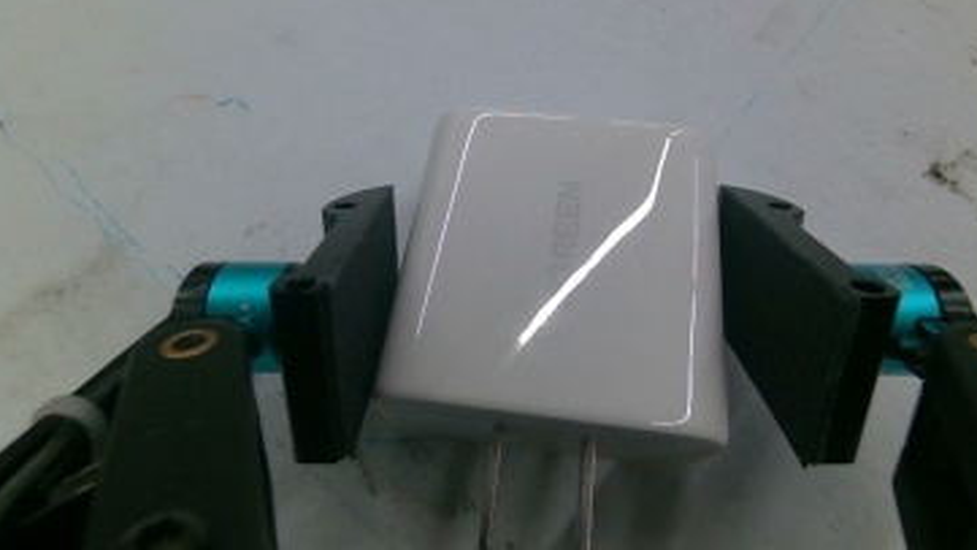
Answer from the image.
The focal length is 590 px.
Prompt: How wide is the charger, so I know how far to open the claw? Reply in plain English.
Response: The estimated width of the charger is 0.043 metres.

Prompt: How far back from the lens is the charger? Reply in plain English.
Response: Seen from the camera, the charger lies at a depth of 0.075 metres.

